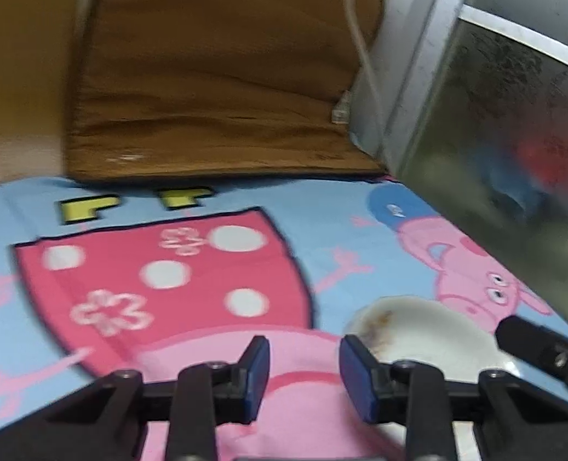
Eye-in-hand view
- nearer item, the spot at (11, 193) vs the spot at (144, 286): The spot at (144, 286).
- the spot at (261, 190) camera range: 0.38 m.
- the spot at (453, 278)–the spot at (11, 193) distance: 0.38 m.
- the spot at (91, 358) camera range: 0.18 m.
